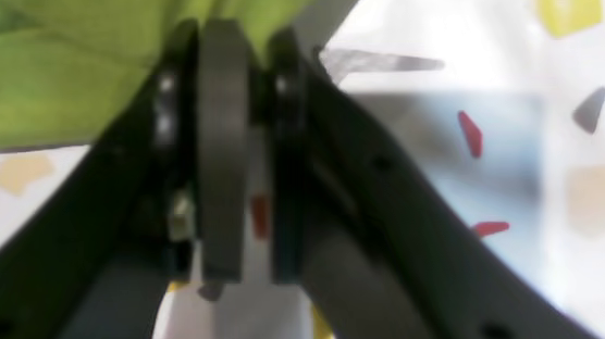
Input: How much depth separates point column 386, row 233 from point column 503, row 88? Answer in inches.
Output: about 1.4 in
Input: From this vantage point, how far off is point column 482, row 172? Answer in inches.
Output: about 4.4 in
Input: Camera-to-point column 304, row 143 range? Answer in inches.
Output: about 3.5 in
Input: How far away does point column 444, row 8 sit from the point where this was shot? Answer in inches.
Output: about 4.2 in
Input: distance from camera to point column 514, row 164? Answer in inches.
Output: about 4.4 in
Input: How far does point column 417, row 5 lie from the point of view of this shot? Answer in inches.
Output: about 4.2 in
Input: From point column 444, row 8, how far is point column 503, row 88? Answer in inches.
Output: about 0.7 in
